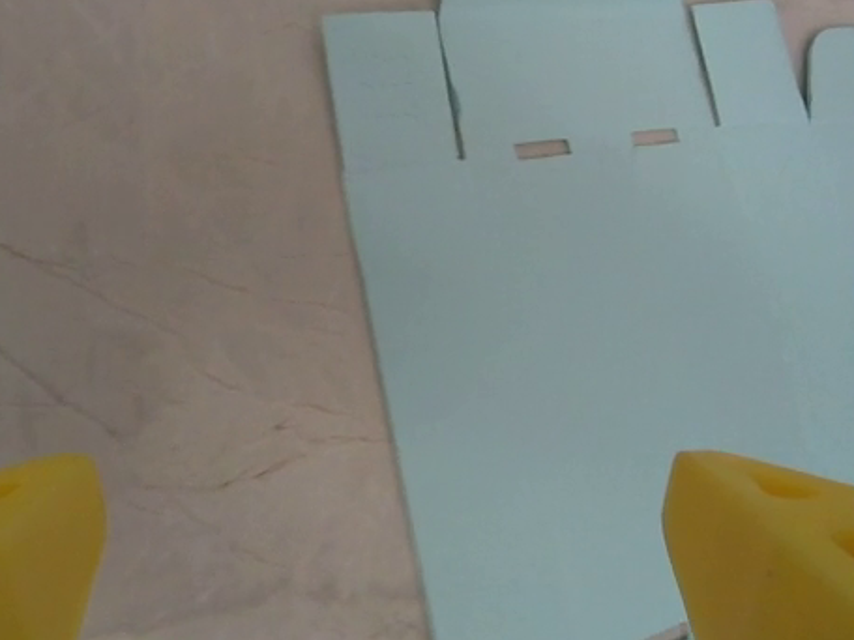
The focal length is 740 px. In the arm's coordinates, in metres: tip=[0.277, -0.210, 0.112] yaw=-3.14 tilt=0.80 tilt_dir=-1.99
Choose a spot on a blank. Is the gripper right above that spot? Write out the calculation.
Blank: pixel (669, 307)
Where the gripper would land: (228, 455)
Gap right in the picture ≈ 0.137 m
Gap up in the picture ≈ 0.041 m
Picture right, in the arm's axes = (cos(yaw), sin(yaw)) = (cos(-3.14), sin(-3.14)) = (-1.000, -0.002)
Picture up, in the arm's axes = (-sin(yaw), cos(yaw)) = (0.002, -1.000)
Move = gap right · picture right + gap up · picture up = 0.137 · (-1.000, -0.002) + 0.041 · (0.002, -1.000) = (-0.137, -0.041) m
New position = tip + move = (0.277, -0.210) + (-0.137, -0.041) = (0.140, -0.251) m
Length of the move = √((-0.137)² + (-0.041)²) = 0.143 m
Lined up (within 0.02 m)? 0.143 ≥ 0.02, so no
